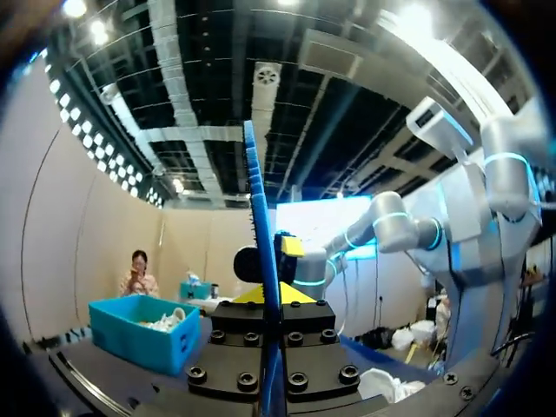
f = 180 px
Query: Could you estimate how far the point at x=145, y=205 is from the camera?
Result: Roughly 223.2 centimeters from the viewpoint.
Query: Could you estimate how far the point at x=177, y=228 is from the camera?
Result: Roughly 252.9 centimeters from the viewpoint.
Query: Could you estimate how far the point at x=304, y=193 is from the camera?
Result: Roughly 690.3 centimeters from the viewpoint.
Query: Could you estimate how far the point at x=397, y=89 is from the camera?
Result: Roughly 298.7 centimeters from the viewpoint.
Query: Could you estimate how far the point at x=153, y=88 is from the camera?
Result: Roughly 324.0 centimeters from the viewpoint.
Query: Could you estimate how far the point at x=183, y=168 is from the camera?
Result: Roughly 589.6 centimeters from the viewpoint.
